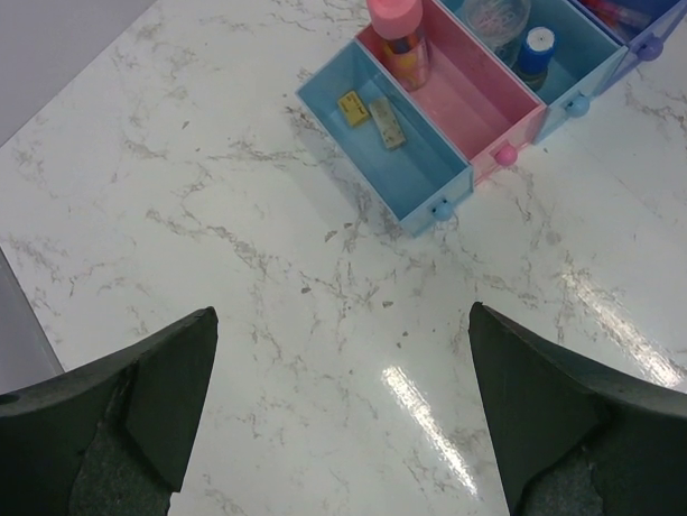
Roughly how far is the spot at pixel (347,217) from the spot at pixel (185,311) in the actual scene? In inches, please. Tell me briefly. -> roughly 8.1in
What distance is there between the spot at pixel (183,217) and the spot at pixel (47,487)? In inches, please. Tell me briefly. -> 18.2in
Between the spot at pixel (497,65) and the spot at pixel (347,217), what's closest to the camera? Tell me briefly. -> The spot at pixel (497,65) is in front.
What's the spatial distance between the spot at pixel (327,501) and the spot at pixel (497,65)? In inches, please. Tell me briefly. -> Straight line: 16.7in.
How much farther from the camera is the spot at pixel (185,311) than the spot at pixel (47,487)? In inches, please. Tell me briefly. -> Just about 16.4in.
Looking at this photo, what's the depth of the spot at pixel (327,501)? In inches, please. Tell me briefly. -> About 16.4in.
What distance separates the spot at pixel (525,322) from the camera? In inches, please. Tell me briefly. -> The camera is 15.7in from the spot at pixel (525,322).
